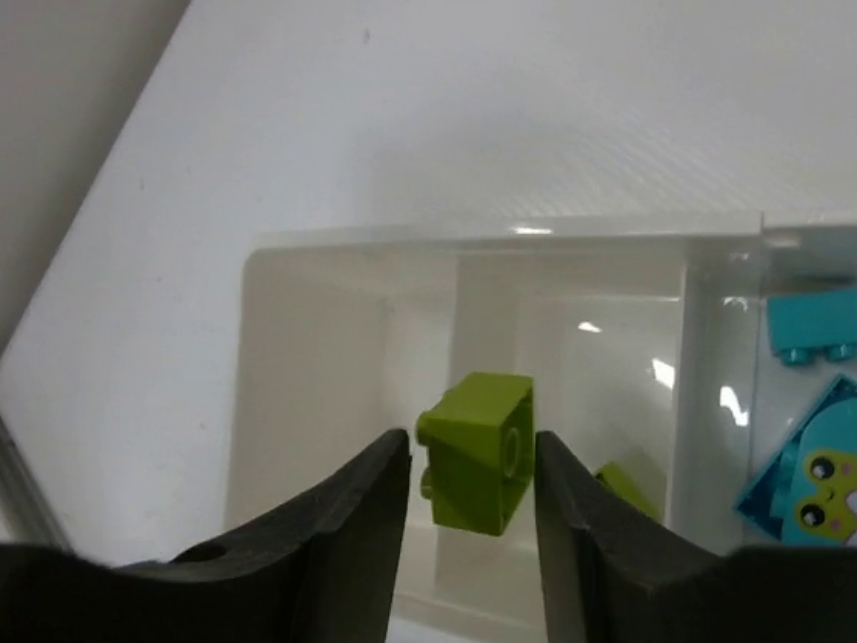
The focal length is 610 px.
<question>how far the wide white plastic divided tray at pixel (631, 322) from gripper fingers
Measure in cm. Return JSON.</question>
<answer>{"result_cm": 14.0}</answer>
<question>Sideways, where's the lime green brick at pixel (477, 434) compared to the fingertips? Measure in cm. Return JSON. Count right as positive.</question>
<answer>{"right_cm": 0.2}</answer>
